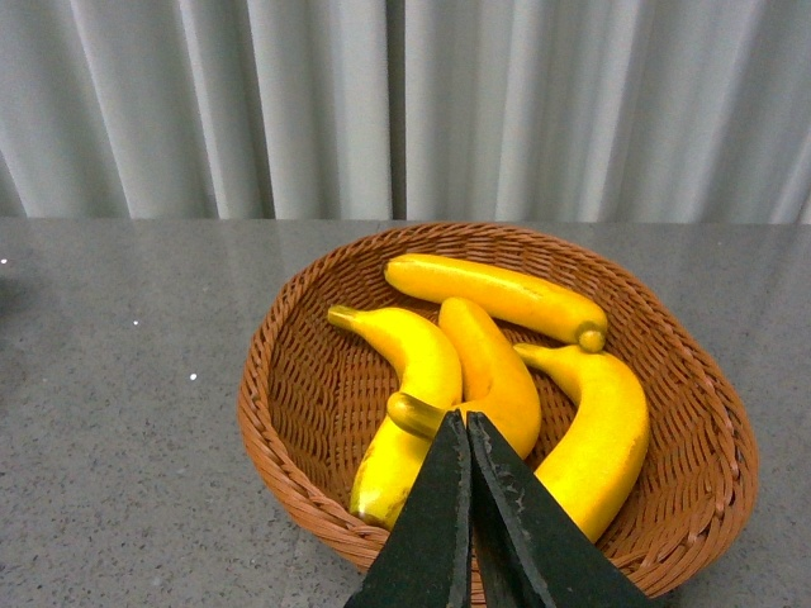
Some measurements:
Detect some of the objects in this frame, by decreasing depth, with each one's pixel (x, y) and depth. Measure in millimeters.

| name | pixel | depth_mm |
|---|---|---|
| white curtain | [572, 110] | 599 |
| yellow banana | [539, 304] | 361 |
| brown wicker basket | [313, 394] | 314 |
| yellow banana | [426, 364] | 302 |
| yellow banana | [497, 384] | 289 |
| yellow banana | [593, 469] | 231 |

